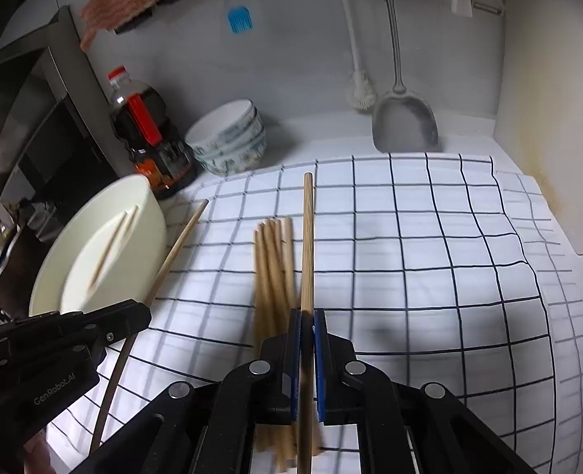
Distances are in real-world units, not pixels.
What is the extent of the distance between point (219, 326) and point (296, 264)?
9.7 centimetres

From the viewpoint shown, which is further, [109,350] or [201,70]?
[201,70]

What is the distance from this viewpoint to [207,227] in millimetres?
326

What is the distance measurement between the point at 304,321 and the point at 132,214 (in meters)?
0.381

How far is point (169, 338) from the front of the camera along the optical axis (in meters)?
0.228

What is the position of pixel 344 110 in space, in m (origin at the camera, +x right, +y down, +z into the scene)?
(0.084, -0.210, 0.380)

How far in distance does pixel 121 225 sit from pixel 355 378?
0.437 metres

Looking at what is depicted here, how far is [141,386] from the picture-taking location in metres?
0.195

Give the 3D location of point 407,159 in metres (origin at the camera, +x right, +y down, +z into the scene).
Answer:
(0.142, -0.099, 0.284)

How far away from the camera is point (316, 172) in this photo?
315 millimetres

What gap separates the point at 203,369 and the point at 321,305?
0.406 feet

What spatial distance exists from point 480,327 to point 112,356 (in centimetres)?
38.7

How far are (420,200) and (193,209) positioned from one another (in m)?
0.301

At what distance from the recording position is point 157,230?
0.292 metres

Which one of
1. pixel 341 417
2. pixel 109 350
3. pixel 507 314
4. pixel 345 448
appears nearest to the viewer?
pixel 341 417

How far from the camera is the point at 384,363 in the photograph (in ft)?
0.550

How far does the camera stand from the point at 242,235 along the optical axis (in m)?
0.299

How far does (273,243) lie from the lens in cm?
27.3

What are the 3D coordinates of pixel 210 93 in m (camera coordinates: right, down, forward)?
(-0.143, -0.252, 0.379)

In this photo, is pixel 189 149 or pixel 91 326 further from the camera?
pixel 189 149

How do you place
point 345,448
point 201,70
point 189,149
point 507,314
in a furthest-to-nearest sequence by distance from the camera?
point 189,149, point 201,70, point 507,314, point 345,448

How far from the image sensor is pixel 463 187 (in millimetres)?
252

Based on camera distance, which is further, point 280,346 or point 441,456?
point 280,346
